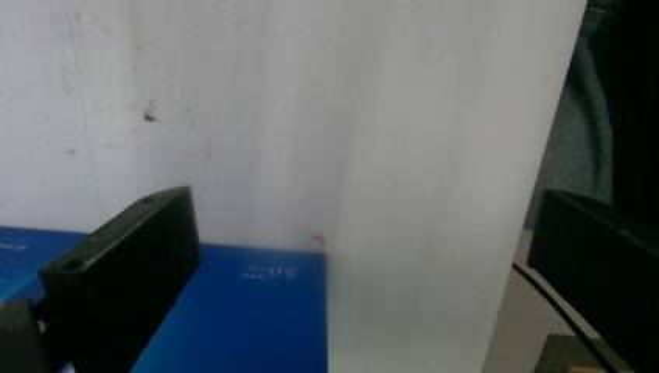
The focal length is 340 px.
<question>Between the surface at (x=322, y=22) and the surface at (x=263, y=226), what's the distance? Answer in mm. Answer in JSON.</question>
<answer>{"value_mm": 137}</answer>
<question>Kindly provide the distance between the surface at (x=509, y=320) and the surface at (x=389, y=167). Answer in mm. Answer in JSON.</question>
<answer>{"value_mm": 1128}</answer>
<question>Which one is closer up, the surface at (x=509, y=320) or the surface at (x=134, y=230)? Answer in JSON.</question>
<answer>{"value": "surface at (x=134, y=230)"}</answer>
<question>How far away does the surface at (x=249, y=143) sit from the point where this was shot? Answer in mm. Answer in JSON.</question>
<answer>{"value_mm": 218}</answer>
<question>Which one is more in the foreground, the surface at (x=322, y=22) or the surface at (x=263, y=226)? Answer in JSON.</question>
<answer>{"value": "surface at (x=322, y=22)"}</answer>
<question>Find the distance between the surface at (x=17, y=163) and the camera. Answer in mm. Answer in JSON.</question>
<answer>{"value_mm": 218}</answer>
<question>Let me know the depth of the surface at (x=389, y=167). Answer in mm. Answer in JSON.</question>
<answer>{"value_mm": 226}</answer>
